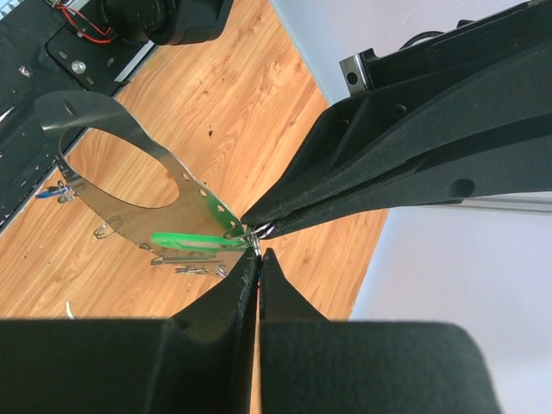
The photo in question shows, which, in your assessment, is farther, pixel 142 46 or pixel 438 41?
pixel 142 46

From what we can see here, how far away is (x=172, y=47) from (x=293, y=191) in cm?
42.7

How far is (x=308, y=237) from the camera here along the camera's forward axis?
745 mm

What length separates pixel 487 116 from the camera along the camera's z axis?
4.91 inches

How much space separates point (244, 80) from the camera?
58.9 centimetres

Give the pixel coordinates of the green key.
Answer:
(188,241)

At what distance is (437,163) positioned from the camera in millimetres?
135

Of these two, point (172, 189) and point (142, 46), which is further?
point (172, 189)

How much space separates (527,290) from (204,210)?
0.815m

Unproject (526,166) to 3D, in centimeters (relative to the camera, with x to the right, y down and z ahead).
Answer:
(8.7, -1.4, 12.8)

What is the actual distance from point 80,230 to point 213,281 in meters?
0.214

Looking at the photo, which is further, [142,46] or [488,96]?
[142,46]

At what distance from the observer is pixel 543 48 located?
0.112 m

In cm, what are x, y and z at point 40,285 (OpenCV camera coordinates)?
(-25.1, 8.4, 39.2)

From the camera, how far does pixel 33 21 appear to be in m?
0.366

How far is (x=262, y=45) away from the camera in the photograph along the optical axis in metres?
0.615

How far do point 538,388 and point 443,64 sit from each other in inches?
29.48

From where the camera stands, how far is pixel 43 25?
373mm
